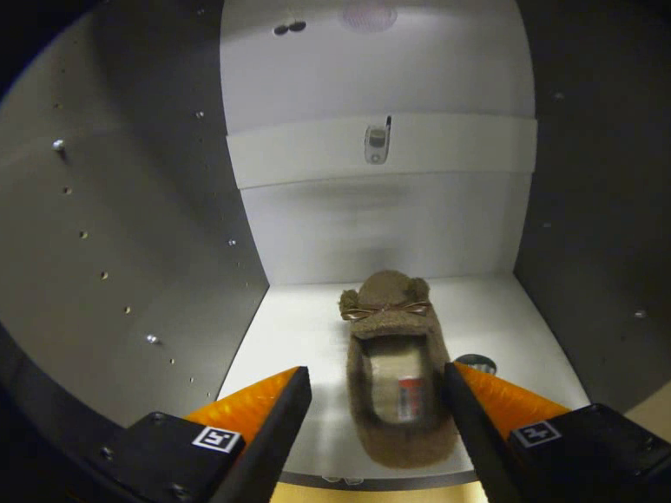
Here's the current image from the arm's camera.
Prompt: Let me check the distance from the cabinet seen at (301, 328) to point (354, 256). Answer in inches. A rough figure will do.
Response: 5 inches

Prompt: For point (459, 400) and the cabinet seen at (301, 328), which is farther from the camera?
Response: the cabinet seen at (301, 328)

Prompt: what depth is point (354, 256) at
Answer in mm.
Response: 348 millimetres

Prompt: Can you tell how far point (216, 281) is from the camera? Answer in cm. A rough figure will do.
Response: 26 centimetres

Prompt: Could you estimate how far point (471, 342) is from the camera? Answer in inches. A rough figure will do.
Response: 10 inches

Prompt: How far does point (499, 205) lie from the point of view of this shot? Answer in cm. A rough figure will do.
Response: 29 centimetres

